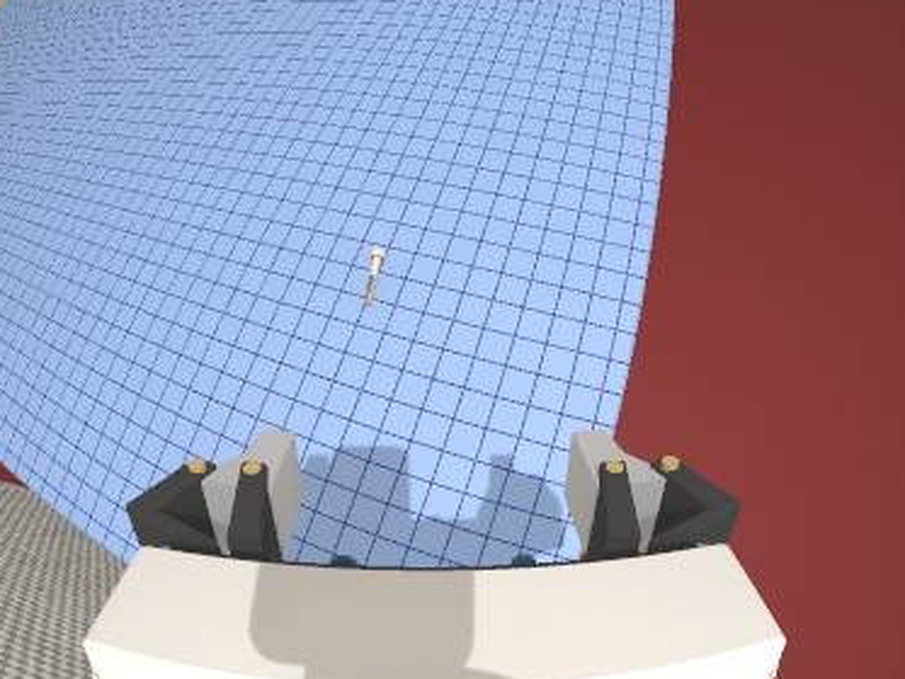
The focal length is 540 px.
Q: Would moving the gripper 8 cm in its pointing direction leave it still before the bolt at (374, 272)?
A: yes
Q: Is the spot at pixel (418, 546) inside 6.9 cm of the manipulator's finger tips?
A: no
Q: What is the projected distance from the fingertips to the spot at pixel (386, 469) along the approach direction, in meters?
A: 0.107 m
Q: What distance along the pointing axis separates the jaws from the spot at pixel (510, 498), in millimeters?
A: 88 mm
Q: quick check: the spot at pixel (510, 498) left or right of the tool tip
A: right
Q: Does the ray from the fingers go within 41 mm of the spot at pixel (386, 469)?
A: no
